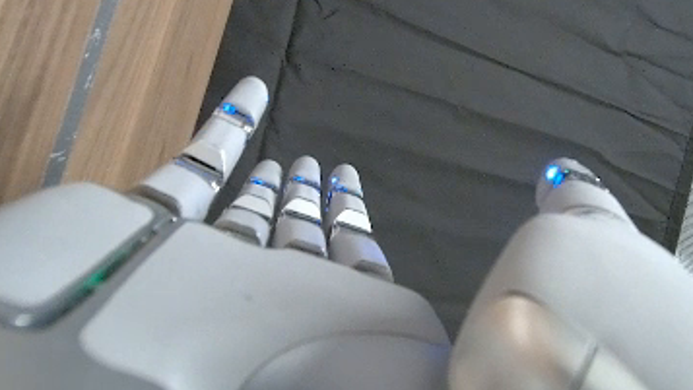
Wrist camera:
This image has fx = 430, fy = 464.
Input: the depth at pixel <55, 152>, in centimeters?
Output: 23.5cm
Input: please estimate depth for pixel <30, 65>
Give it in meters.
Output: 0.192m
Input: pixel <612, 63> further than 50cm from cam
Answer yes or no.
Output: yes
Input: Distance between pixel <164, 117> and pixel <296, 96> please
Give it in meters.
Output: 0.247m
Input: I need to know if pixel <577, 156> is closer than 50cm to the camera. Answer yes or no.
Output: no
